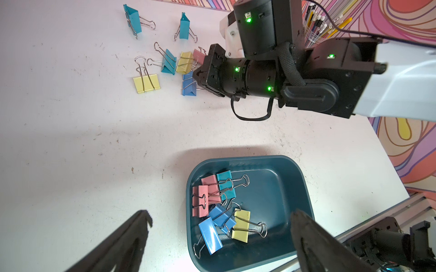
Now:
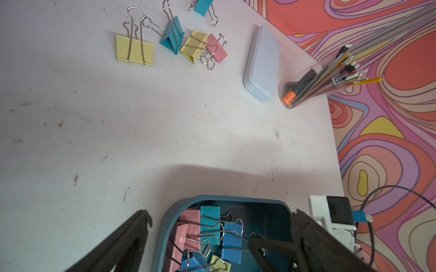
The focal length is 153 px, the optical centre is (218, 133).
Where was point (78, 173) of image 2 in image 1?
[133, 165]
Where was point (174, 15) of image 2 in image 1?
[164, 49]
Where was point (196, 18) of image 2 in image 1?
[183, 42]
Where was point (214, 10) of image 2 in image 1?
[193, 31]
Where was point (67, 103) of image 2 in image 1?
[117, 127]
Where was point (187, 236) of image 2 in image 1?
[209, 194]
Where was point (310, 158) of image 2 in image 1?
[324, 117]
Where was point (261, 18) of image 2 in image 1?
hidden
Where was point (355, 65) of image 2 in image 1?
[321, 18]
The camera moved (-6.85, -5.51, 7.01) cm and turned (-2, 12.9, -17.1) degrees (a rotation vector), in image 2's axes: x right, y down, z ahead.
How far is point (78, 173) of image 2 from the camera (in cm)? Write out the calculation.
Same point in image 1: (133, 165)
Lens distortion: small
Without the rotation = (133, 165) rotated by (2, -12.9, 17.1) degrees = (75, 128)
Shift in y = 128 - 173 = -45 px
Pixels from centre = 128 - 133 = -5 px
Depth = (focal length × move down - pixels from centre × move ahead) / shift = (153 × (-5.51) - (-5) × 7.01) / (-45) = (-843.03 - (-35.05)) / (-45) = -807.98 / (-45) = 18.0 cm
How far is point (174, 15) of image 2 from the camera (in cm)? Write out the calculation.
Same point in image 1: (164, 49)
Lens distortion: small, but non-square pixels can throw off triangulation
Depth ≈ 30.0 cm
